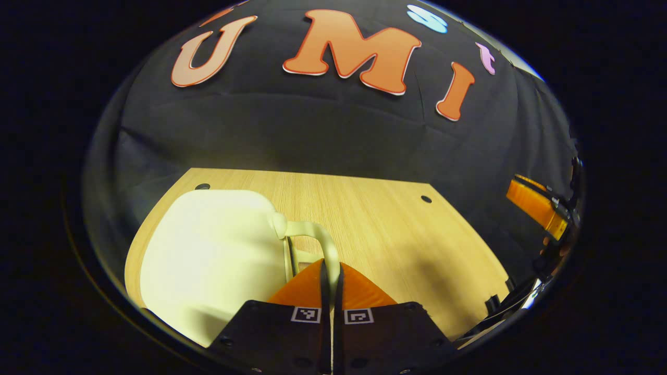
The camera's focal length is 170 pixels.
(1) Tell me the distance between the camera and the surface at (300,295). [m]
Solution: 0.084
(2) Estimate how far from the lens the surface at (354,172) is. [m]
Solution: 0.617
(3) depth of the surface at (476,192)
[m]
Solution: 0.847
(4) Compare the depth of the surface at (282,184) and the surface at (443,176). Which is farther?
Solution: surface at (443,176)
